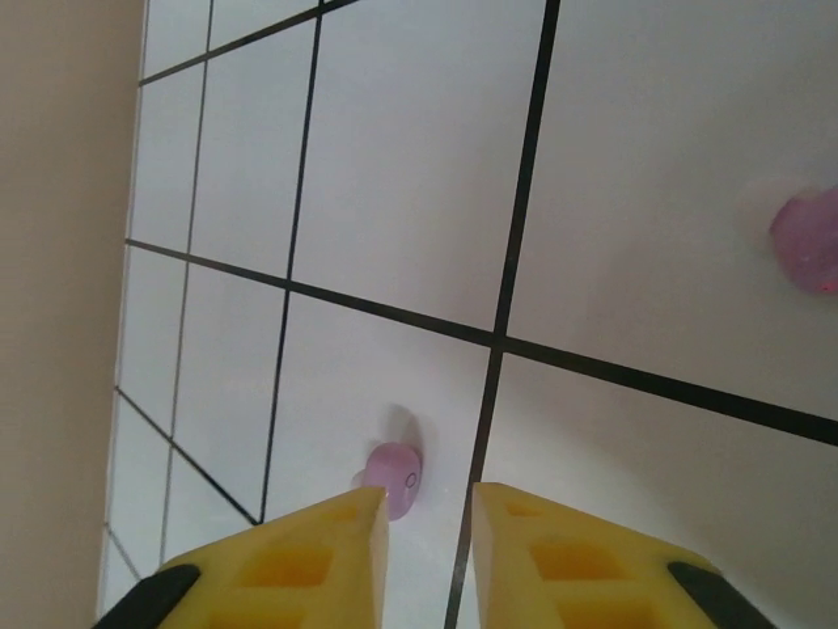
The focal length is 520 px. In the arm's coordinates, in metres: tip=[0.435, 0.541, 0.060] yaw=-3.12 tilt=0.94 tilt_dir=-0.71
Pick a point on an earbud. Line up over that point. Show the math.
Earbud: at (394, 478)
Spot straight below the gripper: (544, 479)
Gap right in the picture ≈ -0.041 m
Gap up in the picture ≈ -0.004 m
Picture right, in the arm's axes = (cos(yaw), sin(yaw)) = (cos(-3.12), sin(-3.12)) = (-1.000, -0.022)
Picture up, in the arm's axes = (-sin(yaw), cos(yaw)) = (0.022, -1.000)
Move = gap right · picture right + gap up · picture up = -0.041 · (-1.000, -0.022) + (-0.004) · (0.022, -1.000) = (0.041, 0.005) m
Goal = tip + move = (0.435, 0.541) + (0.041, 0.005) = (0.476, 0.546) m
Distance to move = √(0.041² + 0.005²) = 0.041 m
Already lined up (within 0.02 m)? 0.041 ≥ 0.02, so no
